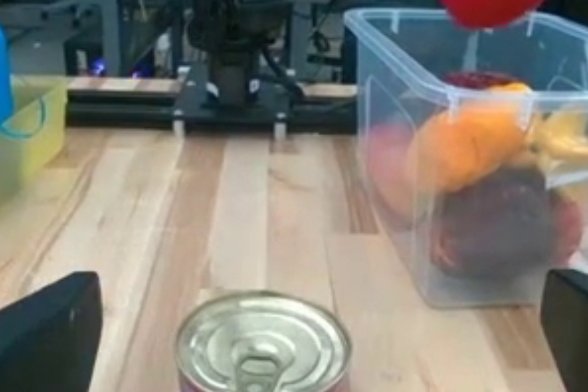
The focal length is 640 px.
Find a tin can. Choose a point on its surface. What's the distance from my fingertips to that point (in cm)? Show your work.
Where the fingertips would meet: pixel (335, 288), depth ≈ 11.0 cm
Tin can: pixel (260, 345), depth ≈ 31.7 cm
Forward = object depth - fingertip depth = 31.7 - 11.0 = 20.7 cm
Right of the fingertips ≈ -1.8 cm
Down from the fingertips ≈ 6.4 cm
Distance = √(forward² + right² + down²) = √(20.7² + (-1.8)² + 6.4²) = 21.7 cm
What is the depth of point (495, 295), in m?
0.416
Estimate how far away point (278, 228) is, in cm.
51.2
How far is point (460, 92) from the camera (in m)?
0.344
